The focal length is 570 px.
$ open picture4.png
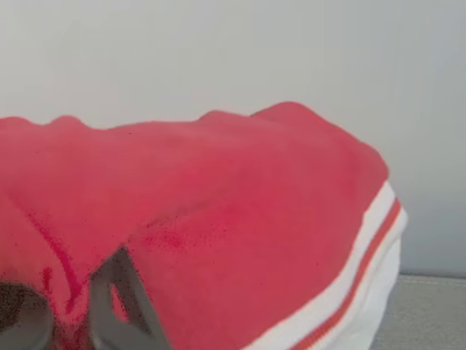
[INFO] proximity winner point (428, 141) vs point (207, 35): point (207, 35)
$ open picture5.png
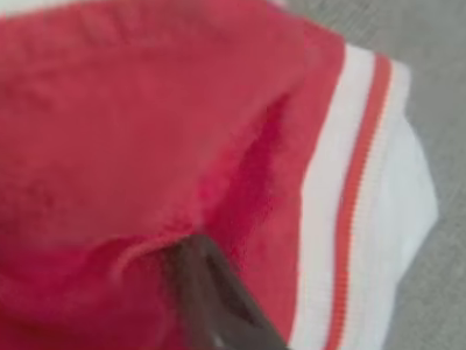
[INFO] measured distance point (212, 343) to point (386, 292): 4 in
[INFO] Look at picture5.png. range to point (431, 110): 7 in
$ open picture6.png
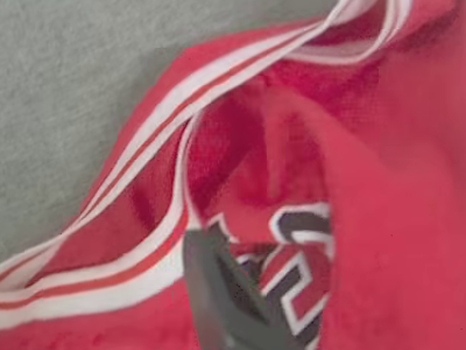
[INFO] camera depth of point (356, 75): 8 in
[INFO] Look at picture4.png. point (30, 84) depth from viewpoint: 21 in
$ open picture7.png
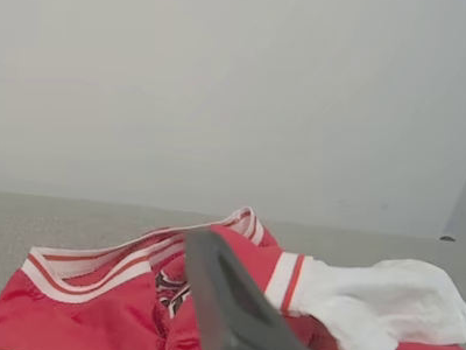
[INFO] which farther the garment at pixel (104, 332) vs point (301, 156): point (301, 156)
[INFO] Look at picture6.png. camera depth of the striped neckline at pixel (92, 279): 7 in
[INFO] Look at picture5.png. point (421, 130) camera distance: 7 in
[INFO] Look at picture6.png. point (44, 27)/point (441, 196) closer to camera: point (441, 196)
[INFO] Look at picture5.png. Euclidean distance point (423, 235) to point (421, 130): 1 in
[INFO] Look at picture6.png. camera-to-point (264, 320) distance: 3 in
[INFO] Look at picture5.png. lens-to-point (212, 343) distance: 3 in
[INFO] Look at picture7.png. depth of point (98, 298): 14 in
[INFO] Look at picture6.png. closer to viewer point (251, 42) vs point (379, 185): point (379, 185)
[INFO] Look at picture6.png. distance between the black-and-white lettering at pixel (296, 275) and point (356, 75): 3 in
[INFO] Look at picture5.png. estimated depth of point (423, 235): 7 in
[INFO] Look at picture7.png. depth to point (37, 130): 28 in
